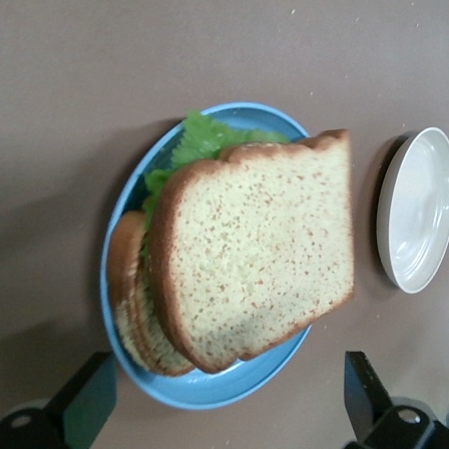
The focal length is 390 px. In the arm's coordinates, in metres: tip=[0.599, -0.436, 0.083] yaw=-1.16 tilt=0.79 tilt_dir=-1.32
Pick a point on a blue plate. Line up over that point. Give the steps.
Blue plate: pixel (195, 391)
Where the gripper would land: (181, 330)
Offset right in the picture ≈ 0.034 m
Offset up in the picture ≈ -0.074 m
Picture right, in the arm's axes = (cos(yaw), sin(yaw)) = (cos(-1.16), sin(-1.16)) = (0.399, -0.917)
Picture up, in the arm's axes = (-sin(yaw), cos(yaw)) = (0.917, 0.399)
Move = offset right × picture right + offset up × picture up = 0.034 × (0.399, -0.917) + (-0.074) × (0.917, 0.399) = (-0.054, -0.061) m
Target = tip + move = (0.599, -0.436) + (-0.054, -0.061) = (0.545, -0.497) m
Length of the move = √((-0.054)² + (-0.061)²) = 0.081 m
Lined up already (within 0.02 m)? 0.081 ≥ 0.02, so no
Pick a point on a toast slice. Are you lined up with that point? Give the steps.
Toast slice: pixel (251, 238)
Where the gripper would land: (181, 330)
Offset right in the picture ≈ 0.042 m
Offset up in the picture ≈ 0.039 m
Picture right, in the arm's axes = (cos(yaw), sin(yaw)) = (cos(-1.16), sin(-1.16)) = (0.399, -0.917)
Picture up, in the arm's axes = (-sin(yaw), cos(yaw)) = (0.917, 0.399)
Move = offset right × picture right + offset up × picture up = 0.042 × (0.399, -0.917) + 0.039 × (0.917, 0.399) = (0.053, -0.023) m
Target = tip + move = (0.599, -0.436) + (0.053, -0.023) = (0.652, -0.459) m
Length of the move = √(0.053² + (-0.023)²) = 0.058 m
Lined up (within 0.02 m)? 0.058 ≥ 0.02, so no
